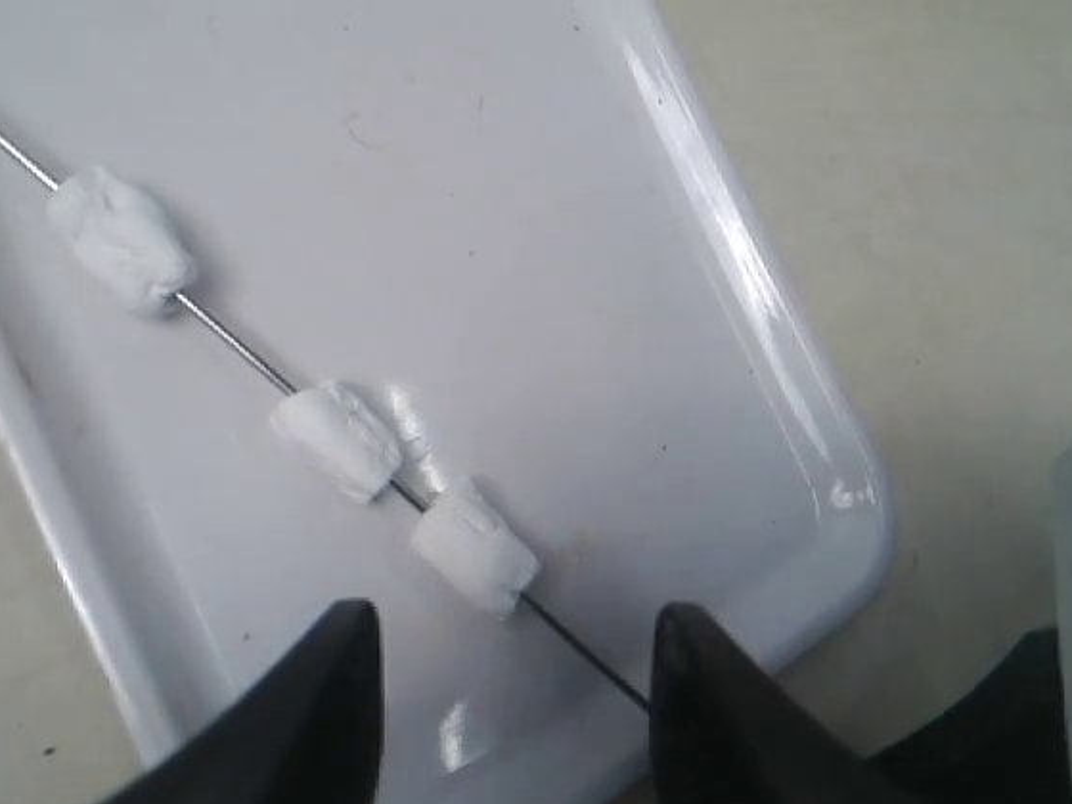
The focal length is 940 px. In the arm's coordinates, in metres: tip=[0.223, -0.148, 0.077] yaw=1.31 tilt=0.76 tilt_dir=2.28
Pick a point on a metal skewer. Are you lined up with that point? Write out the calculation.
Metal skewer: pixel (228, 335)
Going straight down, the gripper lands at: (332, 661)
Error right in the picture ≈ -0.025 m
Error up in the picture ≈ 0.065 m
Picture right, in the arm's axes = (cos(yaw), sin(yaw)) = (cos(1.31), sin(1.31)) = (0.258, 0.966)
Picture up, in the arm's axes = (-sin(yaw), cos(yaw)) = (-0.966, 0.258)
Move = error right · picture right + error up · picture up = -0.025 · (0.258, 0.966) + 0.065 · (-0.966, 0.258) = (-0.069, -0.007) m
Goal = tip + move = (0.223, -0.148) + (-0.069, -0.007) = (0.154, -0.155) m
Distance to move = √((-0.069)² + (-0.007)²) = 0.069 m
Lined up (within 0.02 m)? 0.069 ≥ 0.02, so no
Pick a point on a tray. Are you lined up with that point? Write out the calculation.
Tray: pixel (466, 209)
Going straight down, the gripper lands at: (332, 661)
Error right in the picture ≈ 0.028 m
Error up in the picture ≈ 0.107 m
Picture right, in the arm's axes = (cos(yaw), sin(yaw)) = (cos(1.31), sin(1.31)) = (0.258, 0.966)
Picture up, in the arm's axes = (-sin(yaw), cos(yaw)) = (-0.966, 0.258)
Move = error right · picture right + error up · picture up = 0.028 · (0.258, 0.966) + 0.107 · (-0.966, 0.258) = (-0.096, 0.055) m
Goal = tip + move = (0.223, -0.148) + (-0.096, 0.055) = (0.127, -0.093) m
Distance to move = √((-0.096)² + 0.055²) = 0.111 m
Lined up (within 0.02 m)? 0.111 ≥ 0.02, so no
